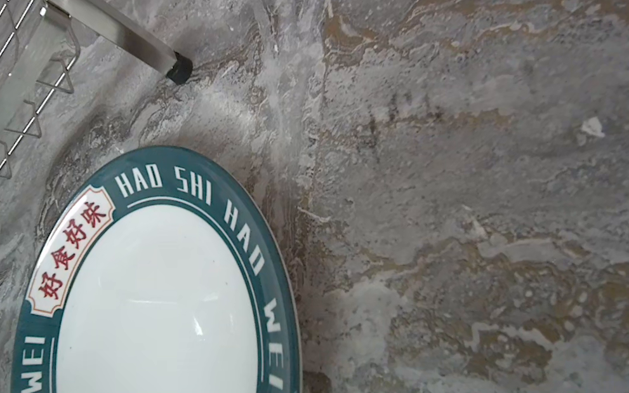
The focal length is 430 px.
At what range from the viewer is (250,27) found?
0.233 meters

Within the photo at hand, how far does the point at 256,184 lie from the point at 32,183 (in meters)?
0.223

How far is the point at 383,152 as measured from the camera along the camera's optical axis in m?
0.182

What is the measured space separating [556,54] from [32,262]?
1.093 ft

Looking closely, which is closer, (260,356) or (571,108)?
(571,108)

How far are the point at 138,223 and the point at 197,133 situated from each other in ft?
0.198

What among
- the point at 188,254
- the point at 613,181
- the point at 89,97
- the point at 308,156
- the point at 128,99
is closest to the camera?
the point at 613,181

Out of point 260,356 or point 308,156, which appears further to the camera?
point 308,156

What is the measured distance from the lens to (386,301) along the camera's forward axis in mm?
169

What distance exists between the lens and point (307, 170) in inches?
7.77

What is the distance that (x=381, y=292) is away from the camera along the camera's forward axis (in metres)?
0.170

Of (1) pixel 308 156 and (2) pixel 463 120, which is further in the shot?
(1) pixel 308 156

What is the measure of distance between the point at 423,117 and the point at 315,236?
0.209ft

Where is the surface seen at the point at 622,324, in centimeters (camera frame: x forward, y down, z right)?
(13.7, 3.4, 8.6)

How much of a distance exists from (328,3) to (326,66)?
0.032 metres

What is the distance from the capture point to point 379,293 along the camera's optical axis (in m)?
0.171

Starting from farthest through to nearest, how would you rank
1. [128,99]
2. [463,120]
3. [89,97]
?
1. [89,97]
2. [128,99]
3. [463,120]

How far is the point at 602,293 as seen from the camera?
0.141m

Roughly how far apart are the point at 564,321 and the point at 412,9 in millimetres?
125

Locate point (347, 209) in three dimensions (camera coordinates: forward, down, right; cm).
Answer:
(18.4, 0.5, 1.2)

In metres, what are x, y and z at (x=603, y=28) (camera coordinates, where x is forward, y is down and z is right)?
(0.156, -0.052, 0.093)

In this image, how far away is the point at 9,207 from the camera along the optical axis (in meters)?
0.321

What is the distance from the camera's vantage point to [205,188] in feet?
0.663
